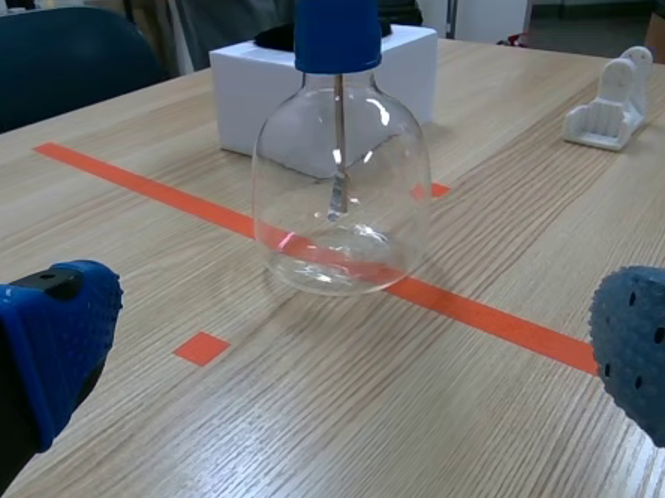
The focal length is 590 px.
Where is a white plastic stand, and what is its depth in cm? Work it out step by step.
Location: (604, 121)
Endpoints: (585, 144), (652, 58)
Span in the image = √((652 - 585)² + (144 - 58)²) = 109 px
Actual span ≈ 8.2 cm
Depth = focal length · actual span / span in the image = 590 · 8.2 / 109 = 44.4 cm
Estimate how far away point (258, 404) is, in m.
0.247
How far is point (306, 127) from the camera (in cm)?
26.9
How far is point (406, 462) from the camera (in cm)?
21.9
